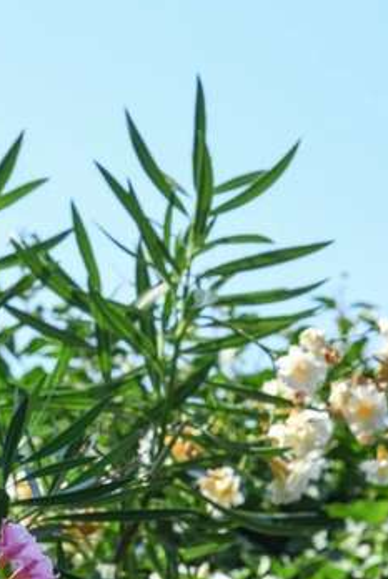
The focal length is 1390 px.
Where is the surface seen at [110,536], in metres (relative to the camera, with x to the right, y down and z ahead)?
(-0.13, 0.38, 2.12)

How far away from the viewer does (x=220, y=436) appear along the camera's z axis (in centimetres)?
217

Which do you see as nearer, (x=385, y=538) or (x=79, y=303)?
(x=79, y=303)

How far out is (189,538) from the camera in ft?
6.80

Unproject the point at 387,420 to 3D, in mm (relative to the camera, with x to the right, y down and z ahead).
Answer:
(307, 208, 2242)

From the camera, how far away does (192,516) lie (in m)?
1.87

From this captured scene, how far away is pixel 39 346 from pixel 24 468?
54cm

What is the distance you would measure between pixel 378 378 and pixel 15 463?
751 millimetres

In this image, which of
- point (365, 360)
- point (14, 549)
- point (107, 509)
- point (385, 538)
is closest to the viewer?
point (14, 549)

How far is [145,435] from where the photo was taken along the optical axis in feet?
6.72

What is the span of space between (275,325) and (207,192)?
215mm

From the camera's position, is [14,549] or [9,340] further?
[9,340]

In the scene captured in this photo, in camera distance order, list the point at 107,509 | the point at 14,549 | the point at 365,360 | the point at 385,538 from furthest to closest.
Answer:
the point at 385,538
the point at 365,360
the point at 107,509
the point at 14,549

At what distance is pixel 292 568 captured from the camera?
300 cm

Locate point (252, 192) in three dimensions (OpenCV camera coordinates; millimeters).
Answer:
(85, -142, 2040)

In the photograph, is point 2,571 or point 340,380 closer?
point 2,571

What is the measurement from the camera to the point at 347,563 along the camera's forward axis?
307 centimetres

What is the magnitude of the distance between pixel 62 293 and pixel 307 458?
44 cm

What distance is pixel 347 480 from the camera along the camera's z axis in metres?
3.45

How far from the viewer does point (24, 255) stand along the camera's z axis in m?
1.93

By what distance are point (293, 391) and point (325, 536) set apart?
4.43 feet

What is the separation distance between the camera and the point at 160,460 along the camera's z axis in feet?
6.16

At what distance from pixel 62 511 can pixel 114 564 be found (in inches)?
4.2
